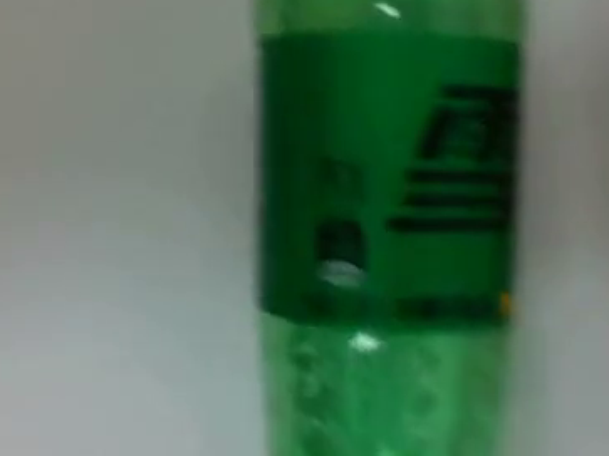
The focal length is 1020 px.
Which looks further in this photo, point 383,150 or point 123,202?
point 123,202

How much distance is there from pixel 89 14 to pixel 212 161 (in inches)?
1.88

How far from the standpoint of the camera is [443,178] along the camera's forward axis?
232 mm

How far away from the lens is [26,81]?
0.862 ft

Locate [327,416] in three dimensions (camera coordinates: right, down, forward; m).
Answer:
(0.006, 0.048, 0.256)

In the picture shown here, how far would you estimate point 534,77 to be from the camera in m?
0.26

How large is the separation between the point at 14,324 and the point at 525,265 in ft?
0.44

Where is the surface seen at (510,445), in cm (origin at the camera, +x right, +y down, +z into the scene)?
(5.5, 5.8, 27.2)

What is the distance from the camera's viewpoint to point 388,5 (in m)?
0.24

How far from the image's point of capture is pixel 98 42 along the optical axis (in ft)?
0.86

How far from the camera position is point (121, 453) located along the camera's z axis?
0.889 ft

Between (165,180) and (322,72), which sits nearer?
(322,72)

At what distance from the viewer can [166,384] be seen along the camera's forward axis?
270 millimetres

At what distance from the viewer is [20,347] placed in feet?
0.88

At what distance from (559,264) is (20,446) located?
0.15m

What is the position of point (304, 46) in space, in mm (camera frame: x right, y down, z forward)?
(0, -41, 234)

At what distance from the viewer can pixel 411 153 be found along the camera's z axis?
23.0 cm

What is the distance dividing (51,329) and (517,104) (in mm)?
132

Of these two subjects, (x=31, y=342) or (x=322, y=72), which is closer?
(x=322, y=72)

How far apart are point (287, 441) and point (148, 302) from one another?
0.170 ft
